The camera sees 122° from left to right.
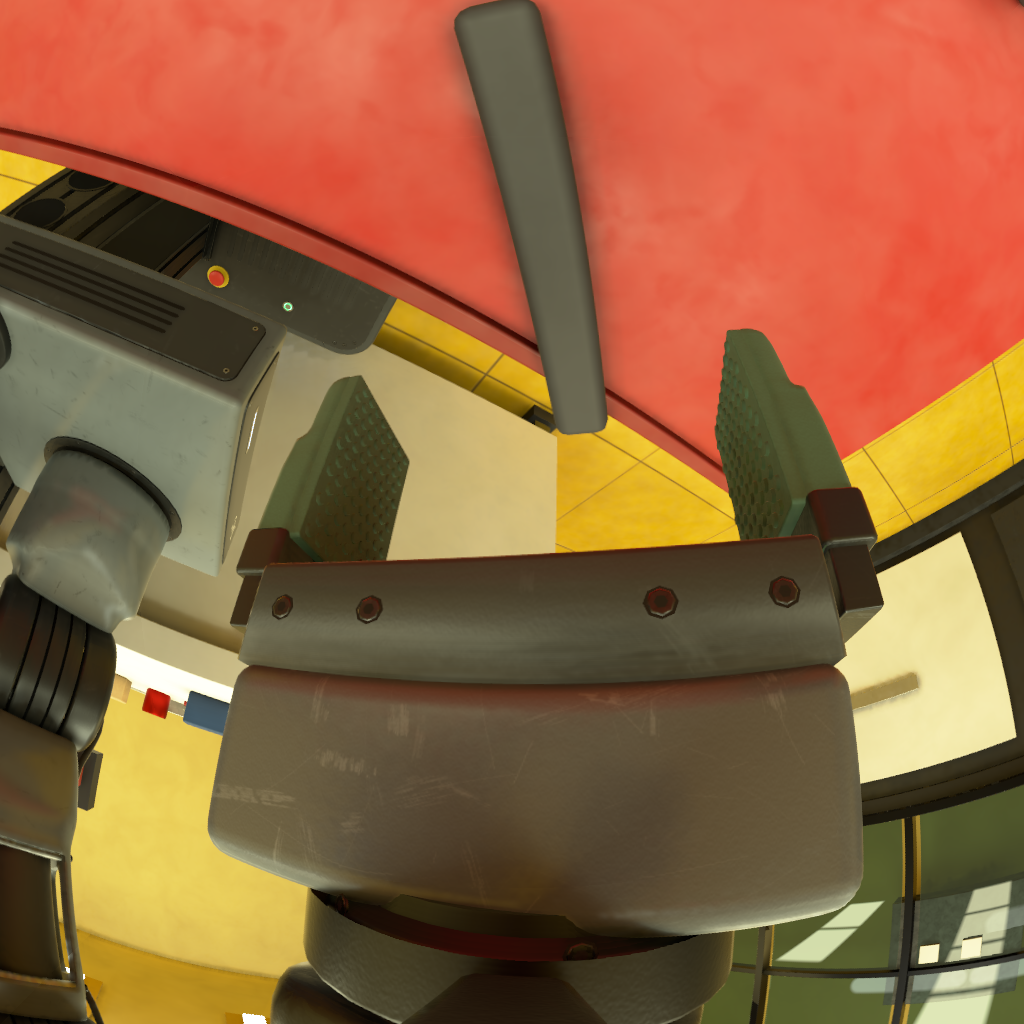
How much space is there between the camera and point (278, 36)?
4.00 inches

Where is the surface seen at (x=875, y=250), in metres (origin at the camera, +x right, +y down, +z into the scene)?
(0.172, -0.123, 0.156)

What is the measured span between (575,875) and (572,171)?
20.0 cm

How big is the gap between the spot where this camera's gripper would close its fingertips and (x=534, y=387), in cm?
112.3

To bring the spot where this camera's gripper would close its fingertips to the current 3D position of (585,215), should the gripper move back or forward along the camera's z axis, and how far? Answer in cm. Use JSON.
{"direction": "forward", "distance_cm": 4.5}

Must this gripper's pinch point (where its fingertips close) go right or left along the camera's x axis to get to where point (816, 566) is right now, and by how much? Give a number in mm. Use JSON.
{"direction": "right", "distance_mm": 34}

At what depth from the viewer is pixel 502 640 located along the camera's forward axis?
6.4 centimetres

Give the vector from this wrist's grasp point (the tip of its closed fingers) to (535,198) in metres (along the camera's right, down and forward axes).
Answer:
(0.000, -0.089, 0.028)

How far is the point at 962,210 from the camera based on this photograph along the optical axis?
0.12m

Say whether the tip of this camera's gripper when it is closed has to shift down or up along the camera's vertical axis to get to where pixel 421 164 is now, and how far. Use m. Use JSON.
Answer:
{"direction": "up", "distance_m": 0.110}

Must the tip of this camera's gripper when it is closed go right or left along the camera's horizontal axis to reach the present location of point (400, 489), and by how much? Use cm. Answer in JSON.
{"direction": "left", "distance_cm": 4.4}

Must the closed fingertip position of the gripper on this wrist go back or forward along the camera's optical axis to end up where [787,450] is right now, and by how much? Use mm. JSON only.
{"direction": "back", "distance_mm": 49}

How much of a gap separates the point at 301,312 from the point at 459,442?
0.43 metres

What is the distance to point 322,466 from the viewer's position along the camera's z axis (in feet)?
0.34

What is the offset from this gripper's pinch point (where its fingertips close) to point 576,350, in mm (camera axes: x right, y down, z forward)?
(21, -46, 88)

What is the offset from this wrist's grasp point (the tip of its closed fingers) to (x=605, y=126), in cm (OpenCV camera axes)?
(2.6, -11.6, 1.1)

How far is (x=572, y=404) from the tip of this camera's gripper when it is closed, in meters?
0.12

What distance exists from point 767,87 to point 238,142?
216 mm

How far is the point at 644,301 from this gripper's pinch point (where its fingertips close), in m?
0.12

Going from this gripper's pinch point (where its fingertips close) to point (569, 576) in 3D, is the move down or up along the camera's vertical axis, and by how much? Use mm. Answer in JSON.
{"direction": "down", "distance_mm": 40}
